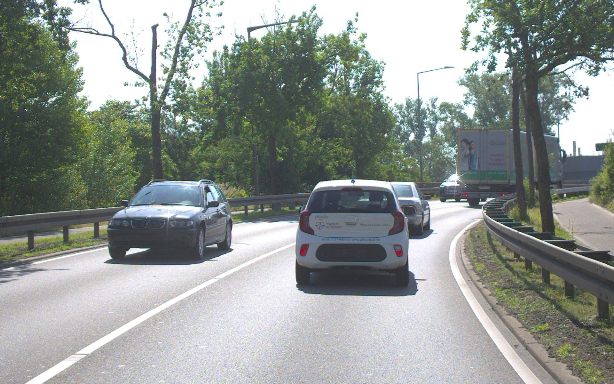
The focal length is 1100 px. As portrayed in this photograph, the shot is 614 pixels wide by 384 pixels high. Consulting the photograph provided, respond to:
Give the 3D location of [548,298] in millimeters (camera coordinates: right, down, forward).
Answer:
(2752, 1238, 12352)

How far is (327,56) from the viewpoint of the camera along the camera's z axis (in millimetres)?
45106

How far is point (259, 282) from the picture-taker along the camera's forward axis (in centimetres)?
1587

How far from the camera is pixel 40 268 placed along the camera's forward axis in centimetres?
1793

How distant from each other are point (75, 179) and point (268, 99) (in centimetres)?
992

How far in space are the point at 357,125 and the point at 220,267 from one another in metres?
42.8

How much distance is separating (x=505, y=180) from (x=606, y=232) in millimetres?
26332

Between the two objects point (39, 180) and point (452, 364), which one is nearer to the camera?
point (452, 364)

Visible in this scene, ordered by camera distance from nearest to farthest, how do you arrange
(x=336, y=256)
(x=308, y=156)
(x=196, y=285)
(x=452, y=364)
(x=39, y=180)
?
(x=452, y=364) → (x=336, y=256) → (x=196, y=285) → (x=39, y=180) → (x=308, y=156)

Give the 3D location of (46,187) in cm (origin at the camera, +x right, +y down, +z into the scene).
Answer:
(-821, -3, 3482)

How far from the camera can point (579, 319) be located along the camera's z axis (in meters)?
10.6

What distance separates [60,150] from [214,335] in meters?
26.1

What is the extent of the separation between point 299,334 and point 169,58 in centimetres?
2372

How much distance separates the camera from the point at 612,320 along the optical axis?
10401mm

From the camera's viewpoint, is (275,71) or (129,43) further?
(275,71)

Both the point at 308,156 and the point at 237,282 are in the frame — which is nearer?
the point at 237,282

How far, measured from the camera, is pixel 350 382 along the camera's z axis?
8148 millimetres

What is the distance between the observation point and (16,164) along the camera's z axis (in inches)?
1343

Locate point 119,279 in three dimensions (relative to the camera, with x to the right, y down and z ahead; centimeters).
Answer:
(-271, 132, 1602)

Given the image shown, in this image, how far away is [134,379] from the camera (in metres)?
8.28

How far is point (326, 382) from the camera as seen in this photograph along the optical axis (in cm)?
825

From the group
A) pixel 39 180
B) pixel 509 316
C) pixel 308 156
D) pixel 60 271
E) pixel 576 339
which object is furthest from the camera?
pixel 308 156

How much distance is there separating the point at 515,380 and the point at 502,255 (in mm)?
10815
